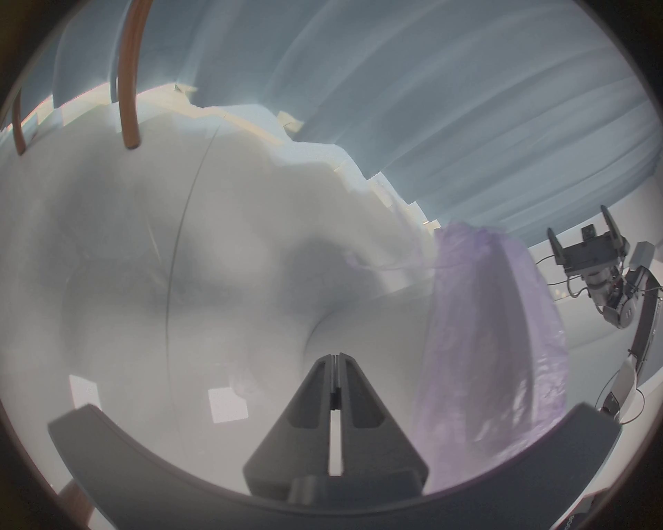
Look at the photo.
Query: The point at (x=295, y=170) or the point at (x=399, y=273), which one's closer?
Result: The point at (x=295, y=170)
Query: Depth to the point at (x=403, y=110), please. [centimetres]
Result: Roughly 31.2 centimeters
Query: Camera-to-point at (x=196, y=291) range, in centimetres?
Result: Roughly 17.7 centimeters
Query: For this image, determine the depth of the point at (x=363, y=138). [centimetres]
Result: Roughly 39.6 centimeters
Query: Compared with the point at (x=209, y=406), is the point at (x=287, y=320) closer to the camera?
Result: No
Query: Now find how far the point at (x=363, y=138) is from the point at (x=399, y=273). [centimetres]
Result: Roughly 36.2 centimeters
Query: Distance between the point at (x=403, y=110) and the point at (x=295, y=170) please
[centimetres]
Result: Roughly 28.7 centimeters
